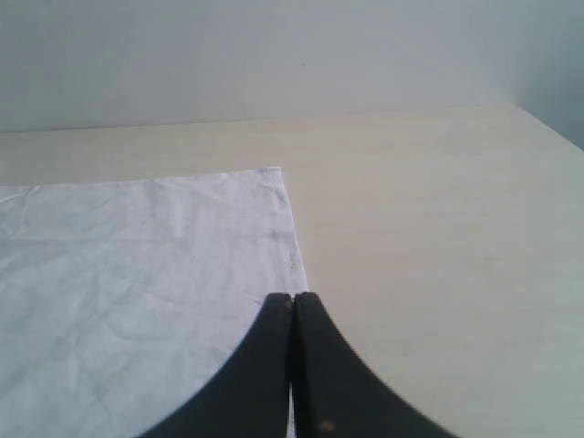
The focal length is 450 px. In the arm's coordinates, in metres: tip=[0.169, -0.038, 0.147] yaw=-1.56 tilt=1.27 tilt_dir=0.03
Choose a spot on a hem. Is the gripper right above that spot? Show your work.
Hem: at (297, 246)
Where the gripper would land: below the picture
Gap right in the picture ≈ 0.002 m
Gap up in the picture ≈ 0.232 m
Picture right, in the arm's axes = (cos(yaw), sin(yaw)) = (cos(-1.56), sin(-1.56)) = (0.011, -1.000)
Picture up, in the arm's axes = (-sin(yaw), cos(yaw)) = (1.000, 0.011)
Move = gap right × picture right + gap up × picture up = 0.002 × (0.011, -1.000) + 0.232 × (1.000, 0.011) = (0.232, 0.001) m
Goal = tip + move = (0.169, -0.038) + (0.232, 0.001) = (0.401, -0.037) m
Length of the move = √(0.232² + 0.001²) = 0.232 m
Lined up (within 0.02 m)? 0.232 ≥ 0.02, so no
